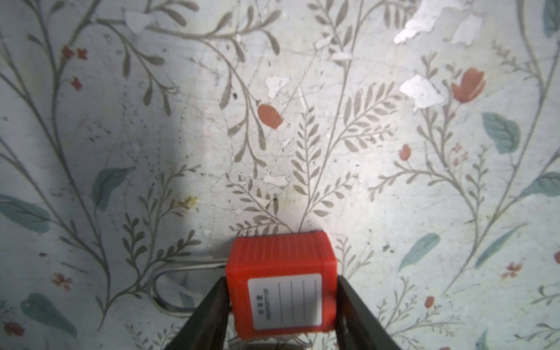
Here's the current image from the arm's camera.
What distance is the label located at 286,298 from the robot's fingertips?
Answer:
Approximately 13 millimetres
